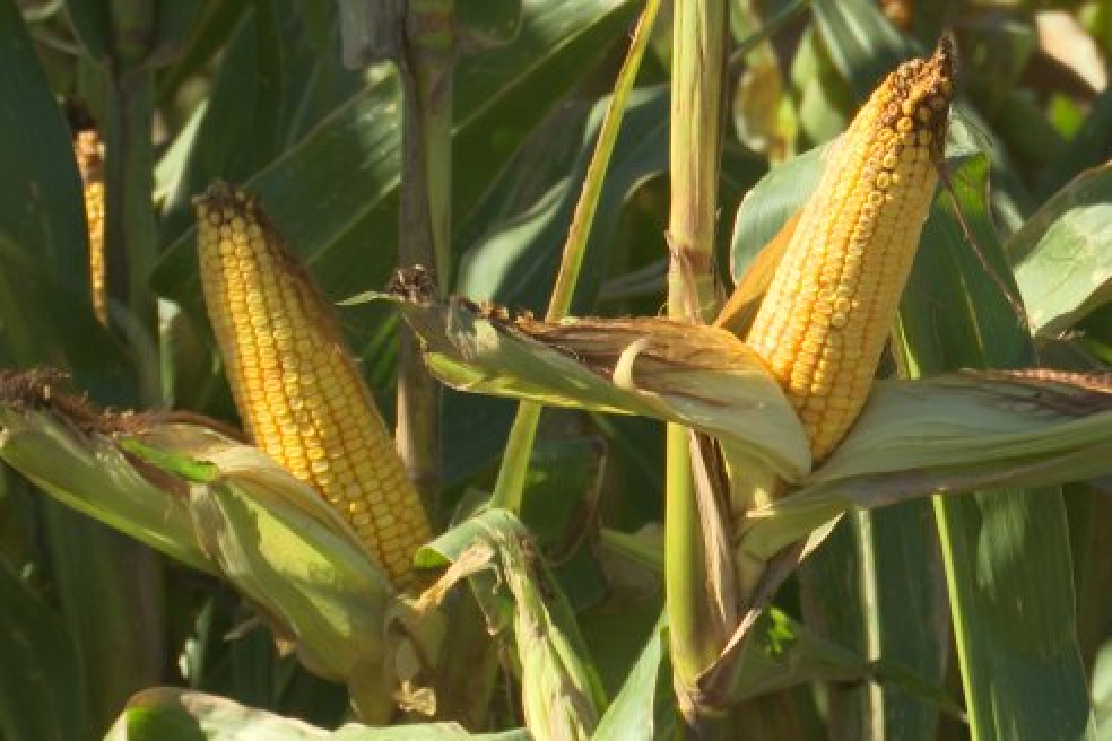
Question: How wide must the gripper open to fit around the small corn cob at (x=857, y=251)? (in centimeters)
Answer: Approx. 4.8 cm

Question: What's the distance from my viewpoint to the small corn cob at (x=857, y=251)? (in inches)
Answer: Approx. 53.9 in

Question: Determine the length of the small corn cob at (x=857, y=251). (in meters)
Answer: Approx. 0.175 m

